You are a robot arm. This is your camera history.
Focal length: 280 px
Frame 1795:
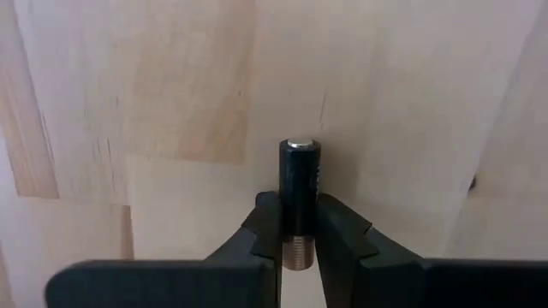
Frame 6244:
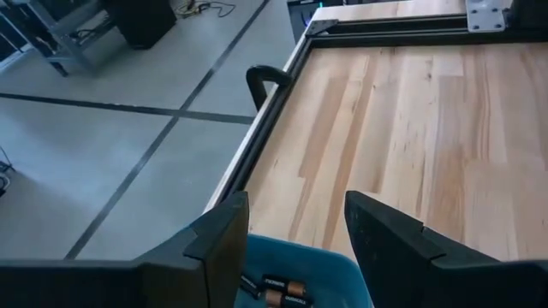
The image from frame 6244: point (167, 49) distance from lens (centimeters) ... 286
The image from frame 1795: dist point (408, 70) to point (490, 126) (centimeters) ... 4
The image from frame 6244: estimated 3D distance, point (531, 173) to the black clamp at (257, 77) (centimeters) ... 43
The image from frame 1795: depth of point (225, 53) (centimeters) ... 8
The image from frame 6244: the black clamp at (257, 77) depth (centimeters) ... 53
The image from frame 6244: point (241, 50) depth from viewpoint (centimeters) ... 246
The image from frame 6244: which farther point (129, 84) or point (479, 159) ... point (129, 84)
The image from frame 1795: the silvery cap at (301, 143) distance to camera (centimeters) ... 9
